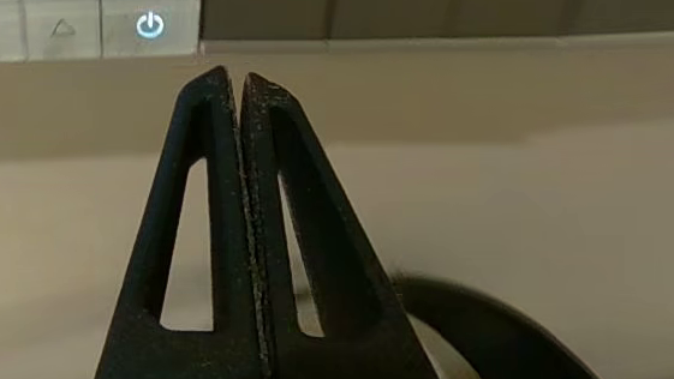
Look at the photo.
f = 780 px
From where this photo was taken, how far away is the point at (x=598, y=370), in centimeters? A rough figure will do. 35 cm from the camera.
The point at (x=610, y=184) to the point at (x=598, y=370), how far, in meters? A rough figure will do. Close to 0.11 m.
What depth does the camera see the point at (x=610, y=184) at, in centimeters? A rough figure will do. Close to 26 cm.
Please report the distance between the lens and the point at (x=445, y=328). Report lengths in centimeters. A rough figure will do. I'd say 27 cm.
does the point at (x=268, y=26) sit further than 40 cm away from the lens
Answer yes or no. No.
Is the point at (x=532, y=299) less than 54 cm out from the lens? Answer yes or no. Yes.
